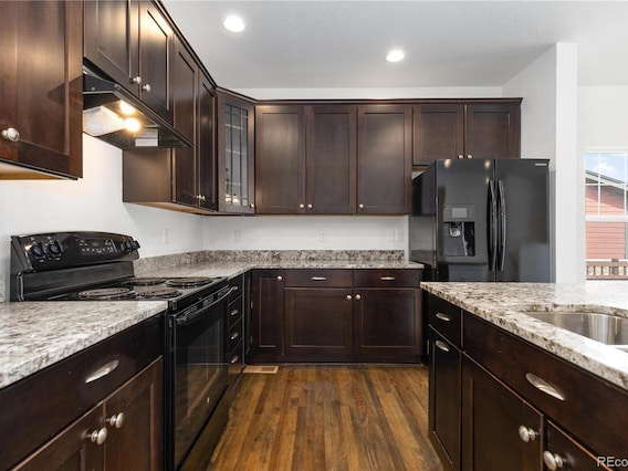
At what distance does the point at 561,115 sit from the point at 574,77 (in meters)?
0.32

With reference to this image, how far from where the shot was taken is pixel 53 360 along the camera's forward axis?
2.35ft

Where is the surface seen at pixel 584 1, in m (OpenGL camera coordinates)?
(1.82, 1.57, -2.11)

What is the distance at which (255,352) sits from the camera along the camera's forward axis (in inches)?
113

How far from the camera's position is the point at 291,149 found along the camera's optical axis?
3.10 metres

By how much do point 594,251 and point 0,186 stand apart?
15.7ft

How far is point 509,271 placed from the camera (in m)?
2.51

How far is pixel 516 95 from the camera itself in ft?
10.2

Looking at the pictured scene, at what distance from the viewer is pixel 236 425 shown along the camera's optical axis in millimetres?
1978

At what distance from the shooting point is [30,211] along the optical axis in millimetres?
1379

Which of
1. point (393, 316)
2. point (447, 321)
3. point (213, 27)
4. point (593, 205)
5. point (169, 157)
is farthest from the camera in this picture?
point (593, 205)

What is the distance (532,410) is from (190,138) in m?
2.26

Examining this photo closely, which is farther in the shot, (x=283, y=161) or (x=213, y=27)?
(x=283, y=161)

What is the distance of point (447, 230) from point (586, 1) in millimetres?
1765

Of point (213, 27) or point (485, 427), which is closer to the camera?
point (485, 427)

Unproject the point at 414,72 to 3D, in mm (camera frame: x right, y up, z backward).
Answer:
(971, 1580, -3045)

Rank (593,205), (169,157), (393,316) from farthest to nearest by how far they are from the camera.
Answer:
1. (593,205)
2. (393,316)
3. (169,157)

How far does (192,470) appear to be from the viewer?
1.44 meters

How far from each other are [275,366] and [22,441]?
236 centimetres

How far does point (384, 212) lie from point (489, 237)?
956 mm

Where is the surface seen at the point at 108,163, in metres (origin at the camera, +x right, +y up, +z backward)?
(-1.23, 0.44, -1.90)

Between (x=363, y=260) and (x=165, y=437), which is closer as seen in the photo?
(x=165, y=437)

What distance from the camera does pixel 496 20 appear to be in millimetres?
2293
